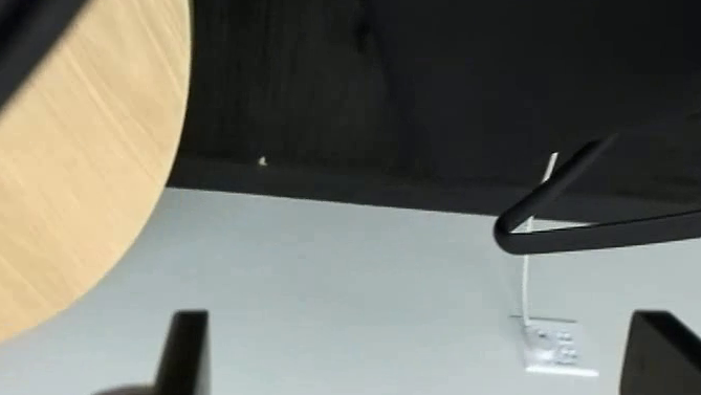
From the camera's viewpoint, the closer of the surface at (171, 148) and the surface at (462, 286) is the surface at (171, 148).
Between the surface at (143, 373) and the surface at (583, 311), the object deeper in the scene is the surface at (583, 311).
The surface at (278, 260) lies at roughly 1.4 m from the camera.
